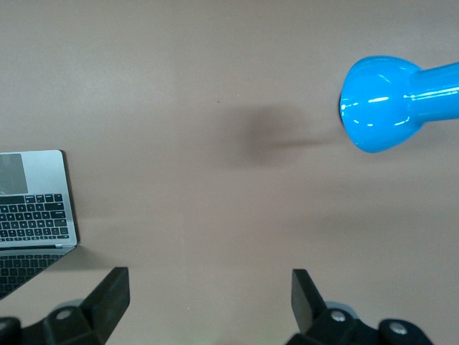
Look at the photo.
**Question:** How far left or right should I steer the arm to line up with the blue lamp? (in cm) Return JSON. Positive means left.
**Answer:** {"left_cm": -18.4}

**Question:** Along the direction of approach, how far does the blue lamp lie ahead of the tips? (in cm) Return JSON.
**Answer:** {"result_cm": 14.8}

